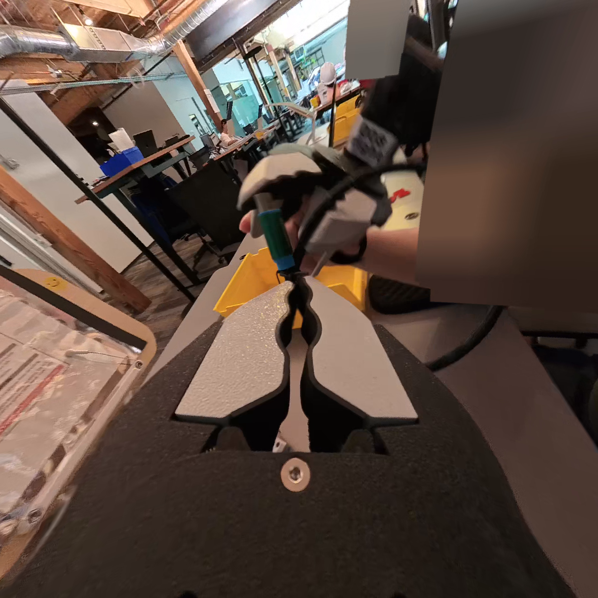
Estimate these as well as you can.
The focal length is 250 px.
Of the surface at x=310, y=356 and the surface at x=460, y=377, the more remote from the camera is the surface at x=460, y=377.
Of the surface at x=194, y=322 and the surface at x=323, y=521, the more remote from the camera is the surface at x=194, y=322.
Of the surface at x=590, y=428 and the surface at x=93, y=57, the more remote from the camera is the surface at x=93, y=57.
The depth of the surface at x=94, y=304 is 42.2cm.
The distance of the surface at x=323, y=521 from the surface at x=94, y=304 is about 51.6cm.
The distance from the surface at x=460, y=377 to the surface at x=590, y=428 is 16.8cm.
The surface at x=194, y=322 and the surface at x=310, y=356 sit about 71.9cm from each other.
